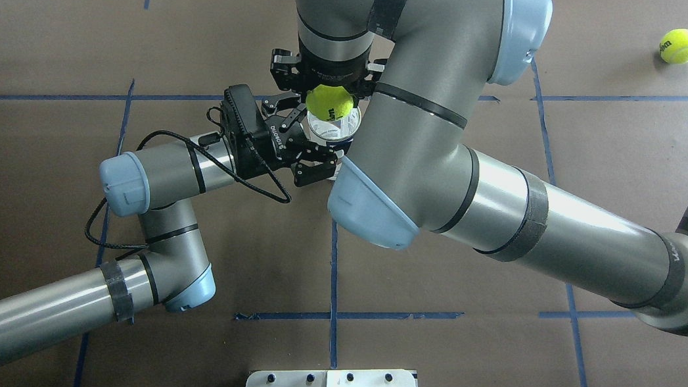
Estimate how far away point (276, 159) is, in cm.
61.5
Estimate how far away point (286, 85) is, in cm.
55.5
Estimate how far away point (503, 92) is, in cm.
90.3
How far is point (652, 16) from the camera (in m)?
0.977
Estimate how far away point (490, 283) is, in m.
0.776
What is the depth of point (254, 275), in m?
0.778
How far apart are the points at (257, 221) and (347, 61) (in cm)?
44.5
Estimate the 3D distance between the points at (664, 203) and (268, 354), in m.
0.739
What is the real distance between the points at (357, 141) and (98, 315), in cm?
45.5
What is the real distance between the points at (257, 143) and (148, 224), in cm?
20.0
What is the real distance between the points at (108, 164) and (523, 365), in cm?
67.8
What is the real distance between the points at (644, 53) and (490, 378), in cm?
70.7
